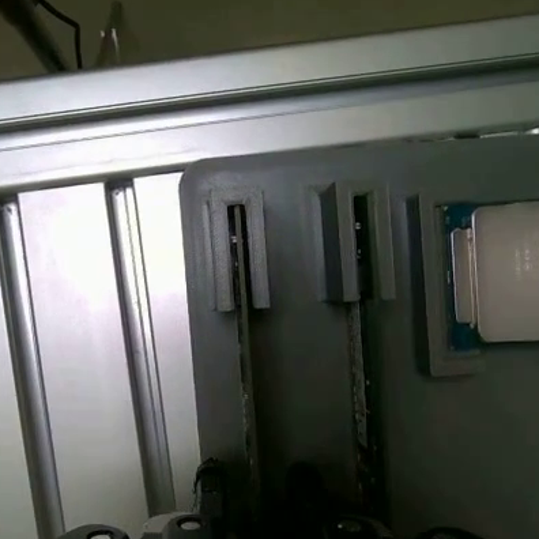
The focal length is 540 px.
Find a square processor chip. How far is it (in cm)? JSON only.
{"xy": [530, 260], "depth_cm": 15.9}
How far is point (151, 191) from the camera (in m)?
0.182
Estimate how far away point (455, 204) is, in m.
0.163
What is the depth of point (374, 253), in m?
0.151
